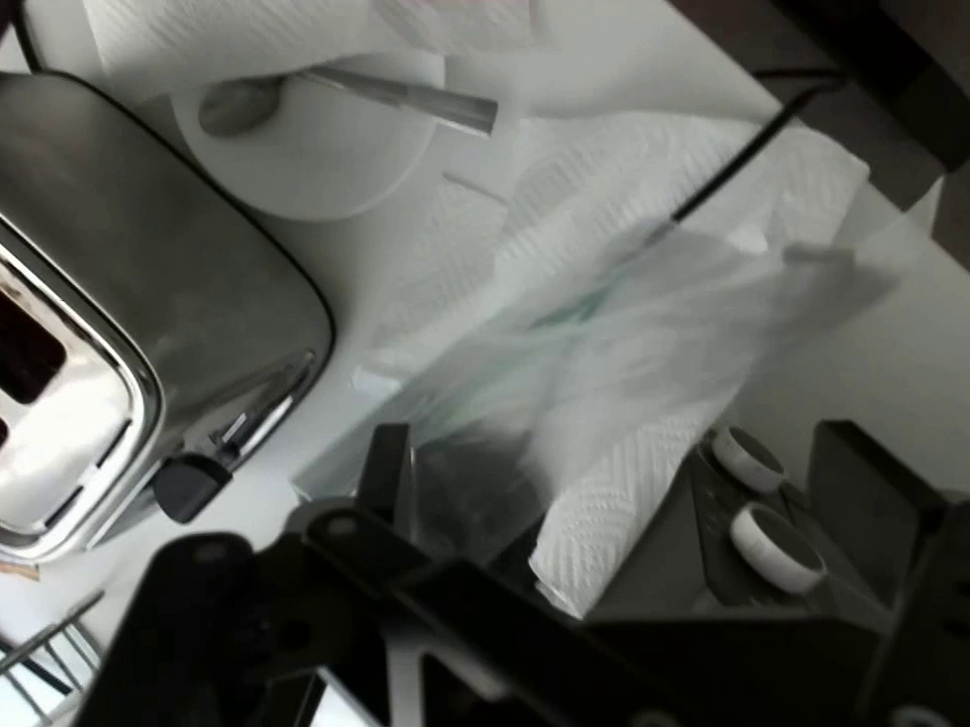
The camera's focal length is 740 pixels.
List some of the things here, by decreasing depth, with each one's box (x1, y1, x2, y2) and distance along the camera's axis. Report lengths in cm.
- white plate: [173, 51, 445, 221]; 45.9 cm
- metal spoon: [198, 68, 498, 137]; 45.4 cm
- black appliance with knobs: [589, 432, 891, 631]; 32.0 cm

